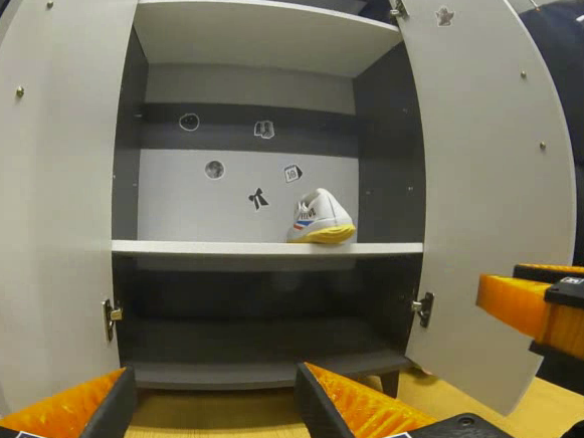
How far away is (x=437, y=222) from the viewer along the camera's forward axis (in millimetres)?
435

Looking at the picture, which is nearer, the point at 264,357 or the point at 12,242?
the point at 12,242

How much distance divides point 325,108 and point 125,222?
0.49 m

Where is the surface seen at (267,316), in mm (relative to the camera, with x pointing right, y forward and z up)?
(-44, 629, -227)

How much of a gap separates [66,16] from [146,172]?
416 mm

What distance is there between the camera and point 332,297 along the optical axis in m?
0.68

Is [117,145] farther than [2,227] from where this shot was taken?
Yes

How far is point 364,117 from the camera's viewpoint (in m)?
0.66

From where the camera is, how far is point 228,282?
2.026ft

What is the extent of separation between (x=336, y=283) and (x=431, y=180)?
343 millimetres

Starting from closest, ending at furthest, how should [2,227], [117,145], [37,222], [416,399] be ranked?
1. [2,227]
2. [37,222]
3. [117,145]
4. [416,399]

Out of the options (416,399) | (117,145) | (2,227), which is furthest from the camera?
(416,399)

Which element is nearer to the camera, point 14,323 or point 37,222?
point 14,323

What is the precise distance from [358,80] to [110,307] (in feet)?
2.32

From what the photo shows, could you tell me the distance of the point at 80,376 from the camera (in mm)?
231

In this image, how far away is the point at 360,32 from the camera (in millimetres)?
501

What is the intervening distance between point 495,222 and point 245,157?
18.31 inches

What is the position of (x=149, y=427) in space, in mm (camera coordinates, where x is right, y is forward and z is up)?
(-199, 358, -366)

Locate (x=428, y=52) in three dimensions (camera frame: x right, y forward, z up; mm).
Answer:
(236, 421, 299)

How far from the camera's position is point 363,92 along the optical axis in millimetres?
659

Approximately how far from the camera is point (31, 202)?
17.2 cm

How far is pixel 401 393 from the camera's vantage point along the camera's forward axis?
1.680 feet

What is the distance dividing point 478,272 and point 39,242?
45.5cm
